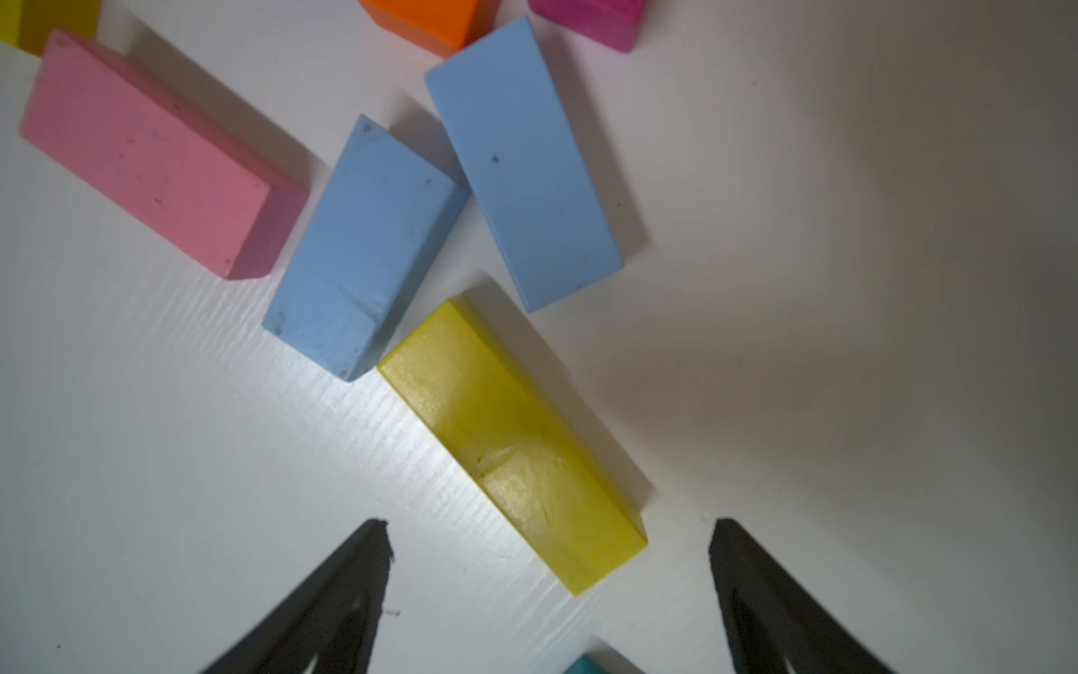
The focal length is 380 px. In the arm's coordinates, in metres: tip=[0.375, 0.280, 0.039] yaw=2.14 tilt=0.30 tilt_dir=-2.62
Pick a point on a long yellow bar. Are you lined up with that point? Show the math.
Long yellow bar: pixel (513, 449)
Spot straight below the gripper: (543, 504)
Error right in the picture ≈ -0.009 m
Error up in the picture ≈ 0.016 m
Picture right, in the arm's axes = (cos(yaw), sin(yaw)) = (cos(2.14), sin(2.14)) = (-0.539, 0.842)
Picture up, in the arm's axes = (-sin(yaw), cos(yaw)) = (-0.842, -0.539)
Move = error right * picture right + error up * picture up = -0.009 * (-0.539, 0.842) + 0.016 * (-0.842, -0.539) = (-0.009, -0.016) m
Goal = tip + move = (0.375, 0.280) + (-0.009, -0.016) = (0.366, 0.264) m
Length of the move = sqrt((-0.009)^2 + (-0.016)^2) = 0.018 m
Lined up (within 0.02 m)? 0.018 < 0.02, so yes
